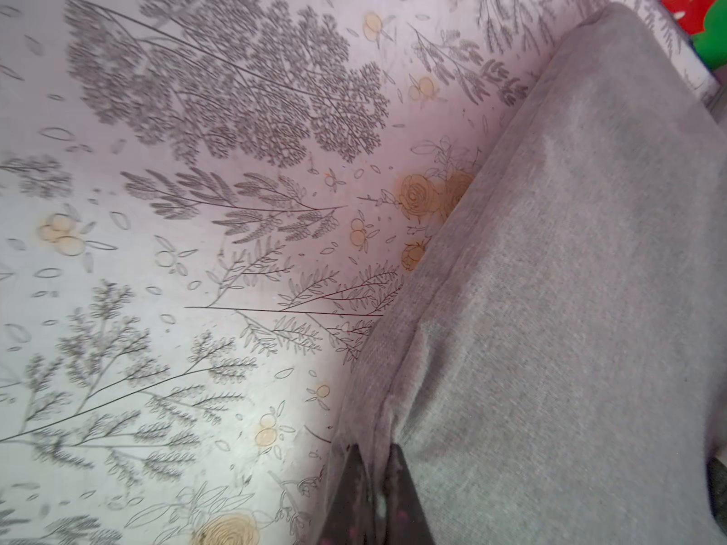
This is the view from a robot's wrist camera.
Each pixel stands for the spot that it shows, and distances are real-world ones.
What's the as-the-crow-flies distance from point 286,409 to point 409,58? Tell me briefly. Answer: About 0.211 m, straight-line.
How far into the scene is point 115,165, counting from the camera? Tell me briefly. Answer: 0.144 m, roughly.
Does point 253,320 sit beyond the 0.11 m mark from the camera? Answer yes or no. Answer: yes
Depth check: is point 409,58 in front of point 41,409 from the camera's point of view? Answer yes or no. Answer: no
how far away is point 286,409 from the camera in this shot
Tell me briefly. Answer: About 0.183 m.
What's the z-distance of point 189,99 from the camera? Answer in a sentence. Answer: The camera is 0.151 m from point 189,99.
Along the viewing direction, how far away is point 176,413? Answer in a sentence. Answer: The depth is 0.163 m.
